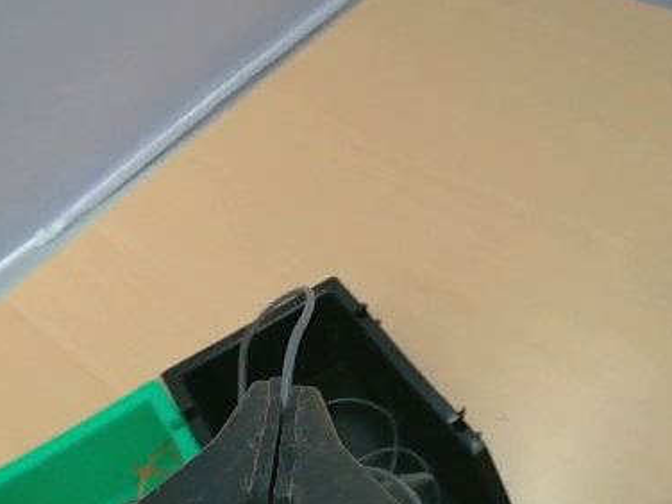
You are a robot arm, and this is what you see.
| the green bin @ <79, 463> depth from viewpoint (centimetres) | 37.9 |
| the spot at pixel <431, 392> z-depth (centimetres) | 36.5 |
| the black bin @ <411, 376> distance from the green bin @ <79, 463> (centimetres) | 19.3 |
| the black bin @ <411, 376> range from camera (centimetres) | 37.3 |
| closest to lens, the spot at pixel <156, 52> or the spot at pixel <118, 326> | spot at pixel <118, 326> |
